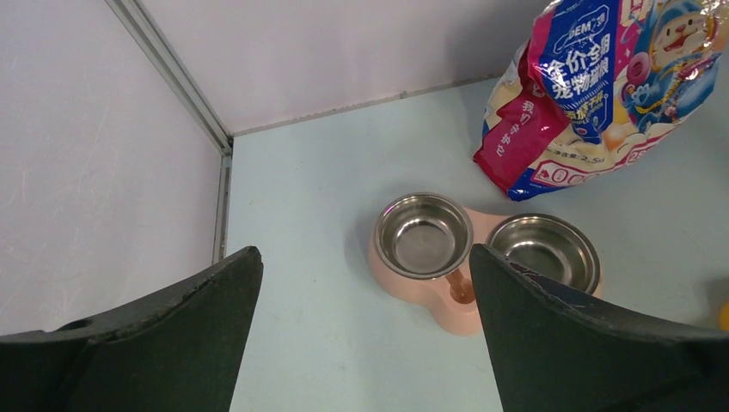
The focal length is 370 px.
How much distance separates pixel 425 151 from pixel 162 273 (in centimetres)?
44.4

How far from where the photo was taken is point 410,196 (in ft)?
1.750

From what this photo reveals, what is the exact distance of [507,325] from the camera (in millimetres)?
108

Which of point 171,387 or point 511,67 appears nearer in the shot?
point 171,387

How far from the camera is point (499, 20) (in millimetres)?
642

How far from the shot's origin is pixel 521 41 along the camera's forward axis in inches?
26.92

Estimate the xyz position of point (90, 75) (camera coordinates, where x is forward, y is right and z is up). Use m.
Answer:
(0.438, -0.331, 0.157)

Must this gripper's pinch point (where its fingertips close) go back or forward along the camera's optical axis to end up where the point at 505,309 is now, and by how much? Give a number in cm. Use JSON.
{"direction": "back", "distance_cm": 4.1}

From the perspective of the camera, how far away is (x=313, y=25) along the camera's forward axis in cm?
60.0

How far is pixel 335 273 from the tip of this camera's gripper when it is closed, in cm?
40.6

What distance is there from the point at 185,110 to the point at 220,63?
104 mm

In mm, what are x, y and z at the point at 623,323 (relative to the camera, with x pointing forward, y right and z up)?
(70, 49, -22)

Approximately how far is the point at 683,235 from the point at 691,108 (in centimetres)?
16.7

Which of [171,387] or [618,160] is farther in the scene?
[618,160]

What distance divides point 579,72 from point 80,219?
551mm

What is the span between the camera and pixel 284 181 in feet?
2.144

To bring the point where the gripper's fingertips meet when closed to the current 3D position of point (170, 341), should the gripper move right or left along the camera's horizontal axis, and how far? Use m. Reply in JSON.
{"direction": "left", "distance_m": 0.042}

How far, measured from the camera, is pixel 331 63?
2.175 ft

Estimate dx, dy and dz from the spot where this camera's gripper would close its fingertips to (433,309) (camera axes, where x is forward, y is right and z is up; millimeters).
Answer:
(330, 89, -116)

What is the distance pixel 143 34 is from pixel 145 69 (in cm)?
5.1

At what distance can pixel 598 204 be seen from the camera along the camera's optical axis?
53.7 cm

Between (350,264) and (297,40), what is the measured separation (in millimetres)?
383

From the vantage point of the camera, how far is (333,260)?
0.557 meters

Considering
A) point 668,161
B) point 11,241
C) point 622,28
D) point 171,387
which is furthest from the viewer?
point 668,161

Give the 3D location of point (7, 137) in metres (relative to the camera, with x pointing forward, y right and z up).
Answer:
(0.325, -0.318, 0.061)

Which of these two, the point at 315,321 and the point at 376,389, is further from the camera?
the point at 315,321

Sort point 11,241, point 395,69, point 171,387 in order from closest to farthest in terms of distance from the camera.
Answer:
point 171,387 → point 11,241 → point 395,69
